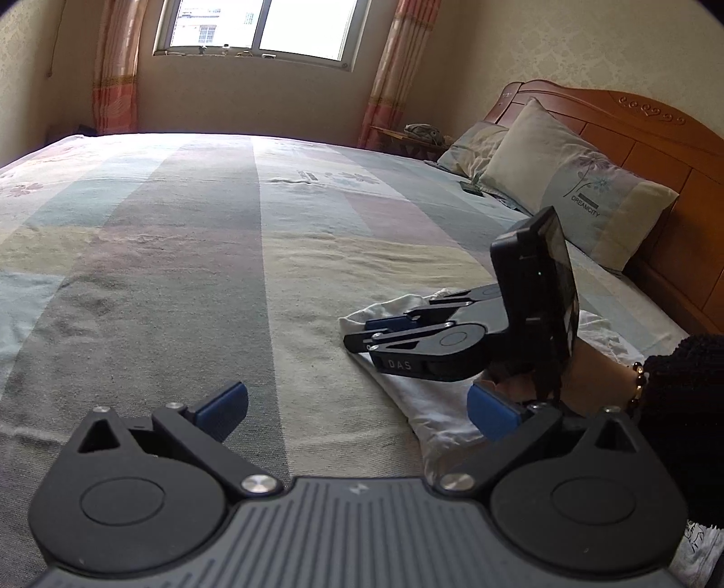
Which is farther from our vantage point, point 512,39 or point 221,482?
point 512,39

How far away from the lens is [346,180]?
31.63 inches

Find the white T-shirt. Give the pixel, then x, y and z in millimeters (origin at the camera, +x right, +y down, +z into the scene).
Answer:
(426,403), at (53, 78, 258)

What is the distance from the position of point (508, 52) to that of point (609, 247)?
1519mm

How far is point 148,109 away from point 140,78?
0.247 m

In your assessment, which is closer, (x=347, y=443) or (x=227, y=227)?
(x=347, y=443)

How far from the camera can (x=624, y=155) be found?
0.862 metres

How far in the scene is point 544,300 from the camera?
0.166 metres

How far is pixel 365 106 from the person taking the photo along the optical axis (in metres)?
2.158

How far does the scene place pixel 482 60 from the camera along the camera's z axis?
167.2cm

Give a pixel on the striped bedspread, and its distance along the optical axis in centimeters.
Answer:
[181, 272], 33.2 centimeters

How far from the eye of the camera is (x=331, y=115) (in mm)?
2136

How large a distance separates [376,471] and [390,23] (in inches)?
104.94

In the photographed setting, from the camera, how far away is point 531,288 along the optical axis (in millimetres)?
168

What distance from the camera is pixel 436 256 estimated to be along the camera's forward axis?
0.524m

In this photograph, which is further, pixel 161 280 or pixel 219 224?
pixel 219 224

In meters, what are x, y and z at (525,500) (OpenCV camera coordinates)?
(0.031, 0.036, 0.049)

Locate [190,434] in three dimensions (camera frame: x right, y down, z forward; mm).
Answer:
(-44, 34, 76)

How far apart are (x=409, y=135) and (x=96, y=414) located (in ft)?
6.475
